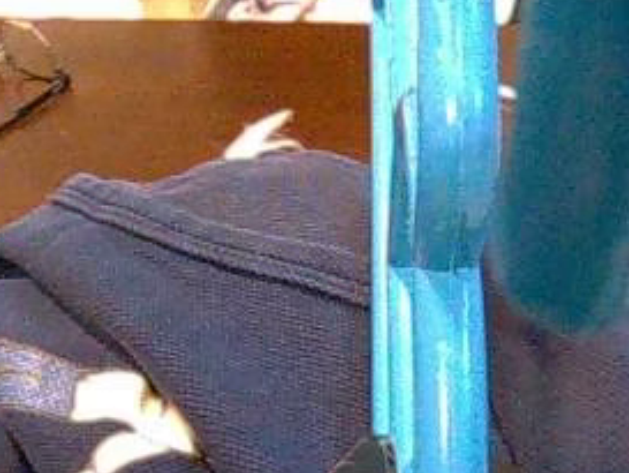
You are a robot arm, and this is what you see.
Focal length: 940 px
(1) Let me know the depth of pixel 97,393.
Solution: about 18.2 cm
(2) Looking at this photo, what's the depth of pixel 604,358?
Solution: about 17.8 cm
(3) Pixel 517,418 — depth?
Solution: about 17.2 cm
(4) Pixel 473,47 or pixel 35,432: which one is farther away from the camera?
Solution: pixel 35,432
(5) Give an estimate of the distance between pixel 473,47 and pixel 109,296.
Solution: about 12.7 cm
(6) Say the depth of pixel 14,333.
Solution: about 20.1 cm
